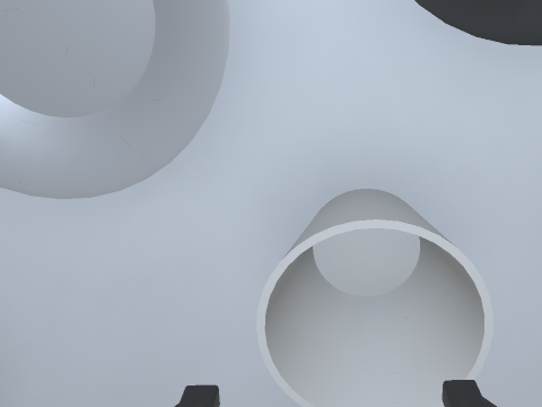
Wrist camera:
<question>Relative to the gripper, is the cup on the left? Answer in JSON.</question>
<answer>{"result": false}</answer>
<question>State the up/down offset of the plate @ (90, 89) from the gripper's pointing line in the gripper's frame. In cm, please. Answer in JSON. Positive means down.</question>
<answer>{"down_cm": -7.8}</answer>
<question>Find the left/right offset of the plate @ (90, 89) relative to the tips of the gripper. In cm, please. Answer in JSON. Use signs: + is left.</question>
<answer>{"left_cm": 10.5}</answer>
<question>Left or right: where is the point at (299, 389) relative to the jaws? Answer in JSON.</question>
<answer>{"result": "left"}</answer>
